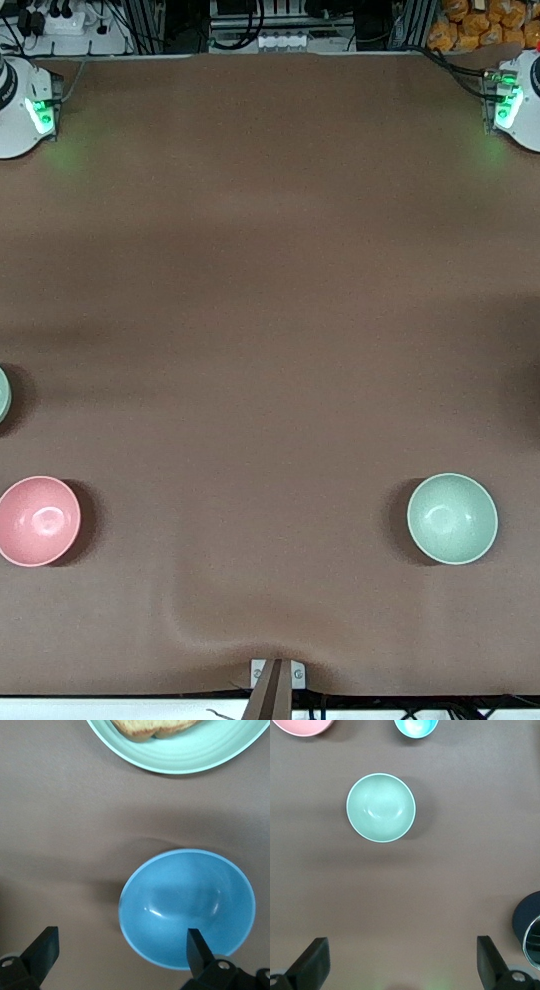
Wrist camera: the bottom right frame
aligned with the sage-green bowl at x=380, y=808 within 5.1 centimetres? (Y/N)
N

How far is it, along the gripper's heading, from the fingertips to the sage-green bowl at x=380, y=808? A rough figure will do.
roughly 15 inches

